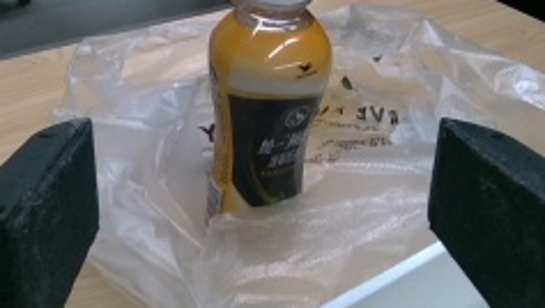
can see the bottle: YES.
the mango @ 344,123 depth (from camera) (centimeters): Not in this picture.
